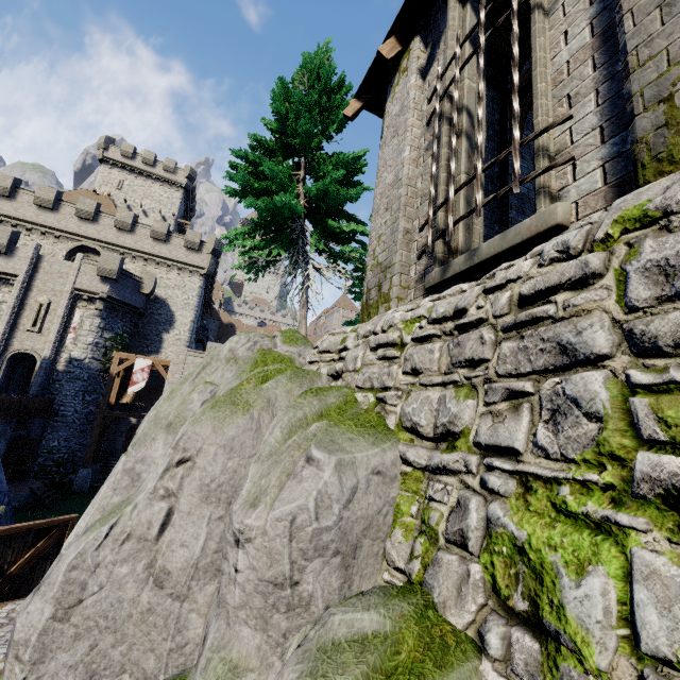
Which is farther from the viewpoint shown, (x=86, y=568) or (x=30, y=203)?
(x=30, y=203)

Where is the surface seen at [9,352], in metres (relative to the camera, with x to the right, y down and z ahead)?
(-23.44, 0.87, 24.08)

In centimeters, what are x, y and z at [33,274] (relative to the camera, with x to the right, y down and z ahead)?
(-2302, -491, 2553)

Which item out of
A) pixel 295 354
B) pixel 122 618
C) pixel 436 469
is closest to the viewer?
pixel 436 469

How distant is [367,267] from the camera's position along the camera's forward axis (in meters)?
6.43

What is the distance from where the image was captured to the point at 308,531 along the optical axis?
2416 mm

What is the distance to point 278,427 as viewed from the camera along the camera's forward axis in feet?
10.8

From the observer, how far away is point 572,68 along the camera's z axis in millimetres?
3090

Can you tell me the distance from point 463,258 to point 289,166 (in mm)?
10256

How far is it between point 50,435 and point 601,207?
32.4 metres

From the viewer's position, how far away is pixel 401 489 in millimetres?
2975

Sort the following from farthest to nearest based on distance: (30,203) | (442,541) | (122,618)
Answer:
(30,203) → (122,618) → (442,541)

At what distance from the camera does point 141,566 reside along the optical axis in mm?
3061

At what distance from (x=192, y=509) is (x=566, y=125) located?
16.1 feet

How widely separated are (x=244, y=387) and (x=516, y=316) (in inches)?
125

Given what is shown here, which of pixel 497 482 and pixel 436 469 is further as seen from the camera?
pixel 436 469

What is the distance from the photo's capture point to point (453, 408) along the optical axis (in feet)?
8.86

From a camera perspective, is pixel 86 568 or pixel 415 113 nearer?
pixel 86 568

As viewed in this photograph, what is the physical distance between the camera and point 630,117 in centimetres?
233

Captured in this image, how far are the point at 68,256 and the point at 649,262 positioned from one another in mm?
39259

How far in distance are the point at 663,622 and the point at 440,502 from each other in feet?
4.55

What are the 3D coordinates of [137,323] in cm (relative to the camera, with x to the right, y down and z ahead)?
(-1864, -152, 3131)

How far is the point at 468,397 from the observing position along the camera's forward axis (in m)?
2.62
